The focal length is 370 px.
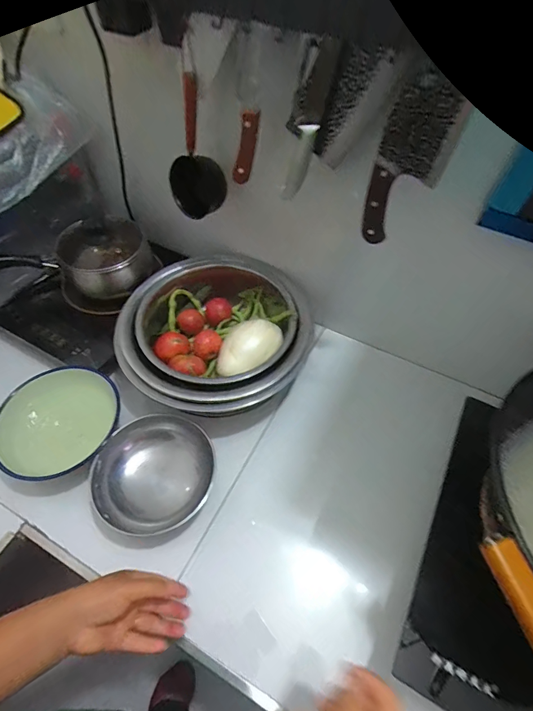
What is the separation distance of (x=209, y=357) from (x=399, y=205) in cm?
43.0

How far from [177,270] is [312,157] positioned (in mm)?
376

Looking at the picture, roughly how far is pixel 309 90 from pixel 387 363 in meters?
0.476

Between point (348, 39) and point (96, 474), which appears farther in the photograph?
point (96, 474)

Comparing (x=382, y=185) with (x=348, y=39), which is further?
(x=382, y=185)

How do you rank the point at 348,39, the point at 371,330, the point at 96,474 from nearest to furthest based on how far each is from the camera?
the point at 348,39 < the point at 96,474 < the point at 371,330

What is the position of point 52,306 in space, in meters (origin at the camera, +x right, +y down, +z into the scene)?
(-0.519, -0.120, 0.906)

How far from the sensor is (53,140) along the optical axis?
723mm

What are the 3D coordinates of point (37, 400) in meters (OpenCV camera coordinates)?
(-0.405, 0.080, 0.660)

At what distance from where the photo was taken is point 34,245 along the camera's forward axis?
851 mm

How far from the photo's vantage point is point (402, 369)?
28.83 inches

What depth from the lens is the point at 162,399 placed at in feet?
1.976

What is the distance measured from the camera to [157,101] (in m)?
0.669

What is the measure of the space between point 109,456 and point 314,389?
38.9 cm

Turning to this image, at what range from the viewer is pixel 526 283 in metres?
0.698

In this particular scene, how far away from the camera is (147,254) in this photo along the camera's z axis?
2.590ft

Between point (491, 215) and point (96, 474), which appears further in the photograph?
point (96, 474)

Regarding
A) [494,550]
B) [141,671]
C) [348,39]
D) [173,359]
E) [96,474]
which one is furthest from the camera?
[141,671]

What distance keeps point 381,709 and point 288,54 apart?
0.656m

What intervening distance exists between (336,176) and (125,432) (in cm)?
51.7

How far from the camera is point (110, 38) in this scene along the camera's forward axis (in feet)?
1.680

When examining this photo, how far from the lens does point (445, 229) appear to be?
0.672m

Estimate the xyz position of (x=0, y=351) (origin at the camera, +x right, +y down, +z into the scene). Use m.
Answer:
(-0.587, -0.009, 0.825)
